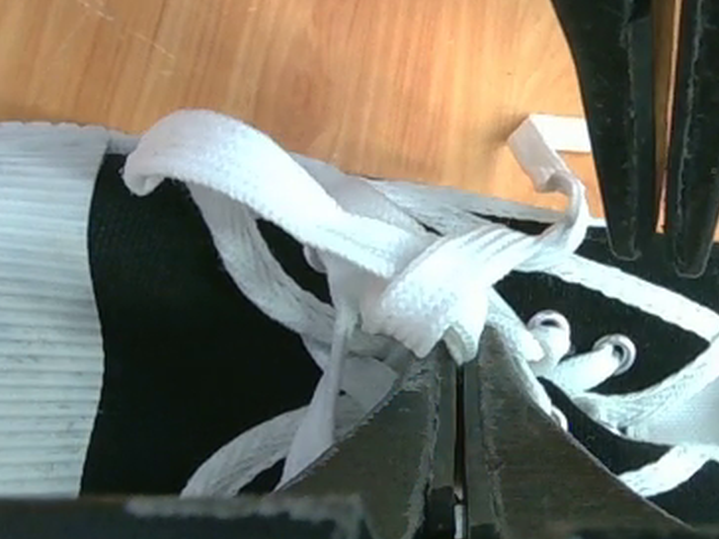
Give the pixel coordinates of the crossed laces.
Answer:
(407, 277)

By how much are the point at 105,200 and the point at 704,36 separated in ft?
0.293

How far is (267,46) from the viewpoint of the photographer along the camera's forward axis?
205 mm

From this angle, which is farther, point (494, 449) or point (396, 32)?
point (396, 32)

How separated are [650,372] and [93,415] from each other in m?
0.100

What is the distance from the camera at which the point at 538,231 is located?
0.162 meters

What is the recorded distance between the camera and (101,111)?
182mm

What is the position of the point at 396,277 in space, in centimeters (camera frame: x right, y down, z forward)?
(0.5, 0.1, 11.1)

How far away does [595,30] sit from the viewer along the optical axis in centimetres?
10.0

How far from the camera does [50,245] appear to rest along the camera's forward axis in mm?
130

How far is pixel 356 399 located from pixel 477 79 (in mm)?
130

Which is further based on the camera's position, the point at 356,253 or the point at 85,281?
the point at 85,281

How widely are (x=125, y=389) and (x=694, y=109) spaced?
3.56 inches

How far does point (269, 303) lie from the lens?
13.8 cm

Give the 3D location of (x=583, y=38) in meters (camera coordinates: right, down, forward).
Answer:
(0.028, -0.028, 0.102)

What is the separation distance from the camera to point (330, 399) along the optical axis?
0.135 meters

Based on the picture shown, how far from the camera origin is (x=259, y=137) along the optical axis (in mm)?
112

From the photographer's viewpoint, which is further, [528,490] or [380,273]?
[380,273]
